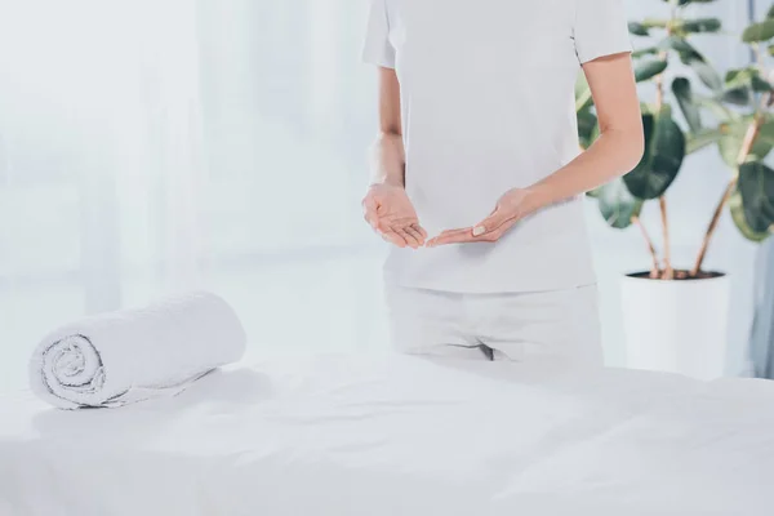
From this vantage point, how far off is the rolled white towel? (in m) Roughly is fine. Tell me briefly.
The camera is 2.5 m from the rolled white towel.
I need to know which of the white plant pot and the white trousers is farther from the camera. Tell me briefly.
It would be the white plant pot.
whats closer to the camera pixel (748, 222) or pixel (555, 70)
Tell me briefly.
Pixel (555, 70) is closest.
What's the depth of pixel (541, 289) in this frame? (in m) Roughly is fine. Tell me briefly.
Around 2.7 m.
